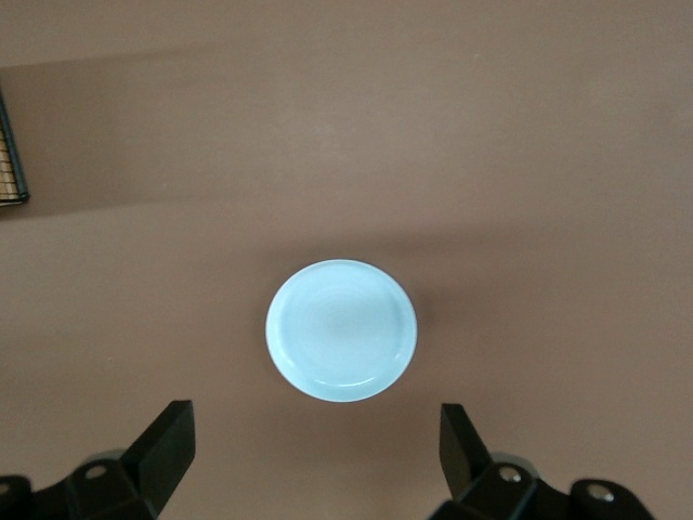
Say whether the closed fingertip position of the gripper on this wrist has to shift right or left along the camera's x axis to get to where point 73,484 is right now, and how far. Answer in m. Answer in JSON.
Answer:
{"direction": "left", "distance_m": 0.057}

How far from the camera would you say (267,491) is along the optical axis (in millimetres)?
576

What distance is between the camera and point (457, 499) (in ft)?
0.305

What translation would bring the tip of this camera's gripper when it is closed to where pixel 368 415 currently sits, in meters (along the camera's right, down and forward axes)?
(0.036, 0.143, 0.388)

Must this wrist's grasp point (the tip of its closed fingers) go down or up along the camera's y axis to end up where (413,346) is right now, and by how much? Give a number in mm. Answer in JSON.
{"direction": "down", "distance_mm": 46}

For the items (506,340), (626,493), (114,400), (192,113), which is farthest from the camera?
(114,400)

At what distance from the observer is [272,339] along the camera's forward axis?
1.741 ft

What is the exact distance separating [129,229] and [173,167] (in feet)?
0.321

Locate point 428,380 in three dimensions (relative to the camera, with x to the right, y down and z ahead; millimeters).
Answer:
(102, 154, 540)

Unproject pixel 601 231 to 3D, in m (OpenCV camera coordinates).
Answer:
(0.302, -0.036, 0.499)

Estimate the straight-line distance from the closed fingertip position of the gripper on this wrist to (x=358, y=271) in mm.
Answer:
357

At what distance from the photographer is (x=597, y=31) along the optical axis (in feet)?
1.515

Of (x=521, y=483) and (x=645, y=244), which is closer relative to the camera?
(x=521, y=483)

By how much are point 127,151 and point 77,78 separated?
10.0cm

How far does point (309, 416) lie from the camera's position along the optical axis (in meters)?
0.555

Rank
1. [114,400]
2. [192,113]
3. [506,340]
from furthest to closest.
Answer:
[114,400] > [506,340] > [192,113]

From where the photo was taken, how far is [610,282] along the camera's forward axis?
509mm

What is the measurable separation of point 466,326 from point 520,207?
0.159m

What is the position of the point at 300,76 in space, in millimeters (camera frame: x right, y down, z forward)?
(-56, -214, 482)

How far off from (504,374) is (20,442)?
2.187 feet

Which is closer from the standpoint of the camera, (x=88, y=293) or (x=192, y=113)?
(x=192, y=113)

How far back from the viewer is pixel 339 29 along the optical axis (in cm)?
47.2

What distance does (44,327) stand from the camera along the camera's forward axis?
549mm

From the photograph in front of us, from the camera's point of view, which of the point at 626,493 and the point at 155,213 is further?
the point at 155,213

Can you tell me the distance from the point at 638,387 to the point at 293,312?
449 mm

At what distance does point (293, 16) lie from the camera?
0.472 m

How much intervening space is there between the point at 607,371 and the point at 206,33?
638mm
